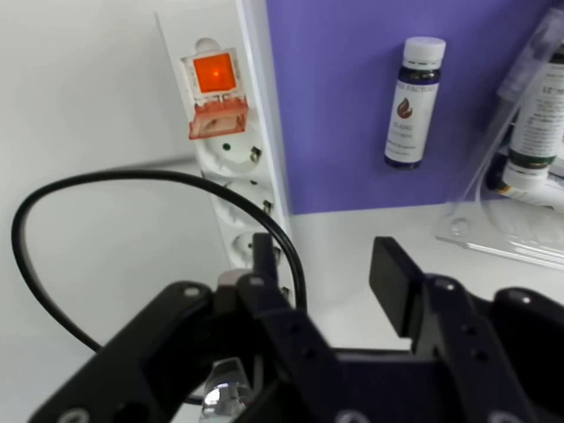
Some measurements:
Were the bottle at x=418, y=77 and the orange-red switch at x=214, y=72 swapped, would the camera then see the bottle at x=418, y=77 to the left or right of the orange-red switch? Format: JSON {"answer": "left"}
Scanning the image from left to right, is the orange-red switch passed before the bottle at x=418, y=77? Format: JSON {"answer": "yes"}
